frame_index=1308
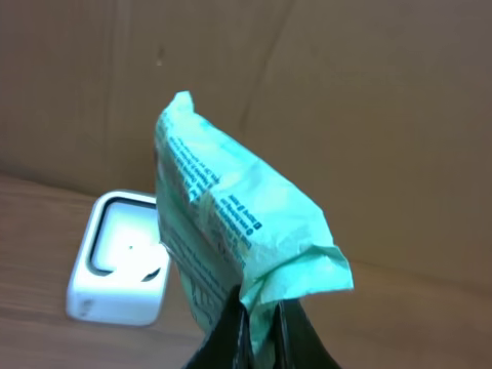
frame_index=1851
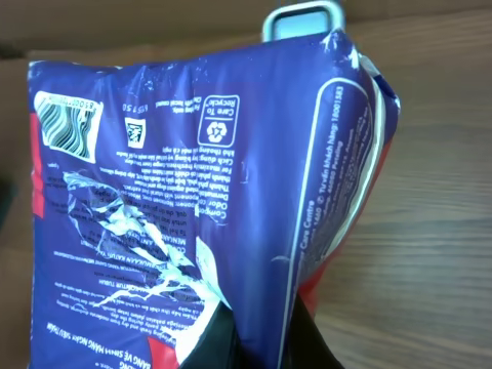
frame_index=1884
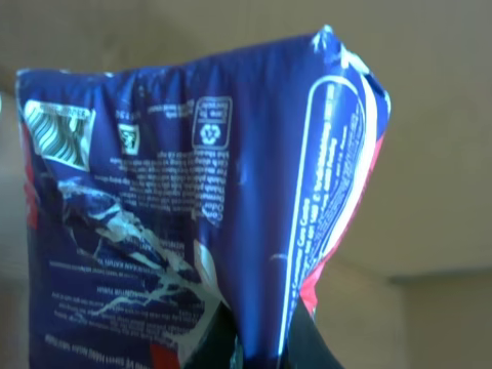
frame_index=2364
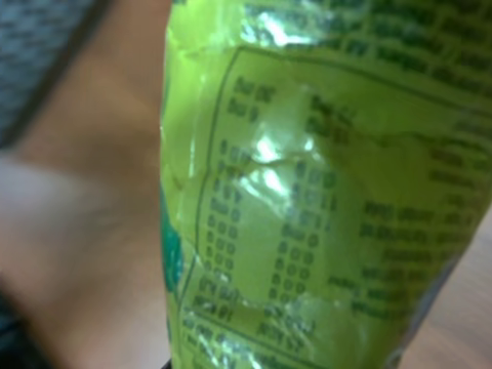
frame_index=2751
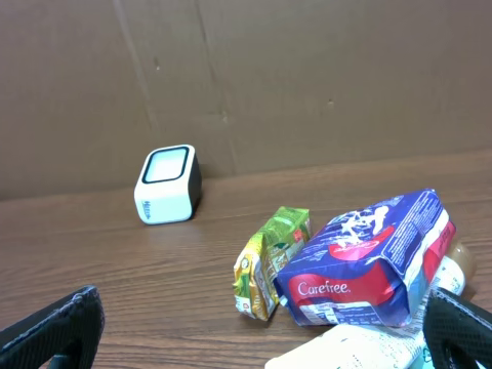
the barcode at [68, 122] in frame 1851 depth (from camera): 10.7 centimeters
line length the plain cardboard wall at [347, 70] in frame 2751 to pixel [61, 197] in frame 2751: 63.8 centimeters
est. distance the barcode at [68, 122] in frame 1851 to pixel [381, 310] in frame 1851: 31.8 centimeters
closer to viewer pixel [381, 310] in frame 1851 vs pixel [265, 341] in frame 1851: Pixel [265, 341] in frame 1851
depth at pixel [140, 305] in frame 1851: 10.1 centimeters
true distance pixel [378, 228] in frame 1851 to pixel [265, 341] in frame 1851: 30.4 centimeters
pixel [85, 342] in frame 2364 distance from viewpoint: 46.2 centimeters
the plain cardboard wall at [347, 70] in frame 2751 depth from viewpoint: 53.3 centimeters
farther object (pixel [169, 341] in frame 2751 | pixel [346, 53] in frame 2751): Pixel [346, 53] in frame 2751
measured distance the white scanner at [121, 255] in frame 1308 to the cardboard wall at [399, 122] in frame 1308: 33.2 centimeters
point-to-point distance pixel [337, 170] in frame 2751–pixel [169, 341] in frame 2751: 39.2 centimeters
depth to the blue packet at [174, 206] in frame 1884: 9.0 centimeters
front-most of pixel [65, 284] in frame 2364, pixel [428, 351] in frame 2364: Pixel [428, 351] in frame 2364
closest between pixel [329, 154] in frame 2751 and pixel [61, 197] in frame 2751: Pixel [329, 154] in frame 2751
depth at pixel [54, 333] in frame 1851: 12.0 centimeters
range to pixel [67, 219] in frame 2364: 50.0 centimeters
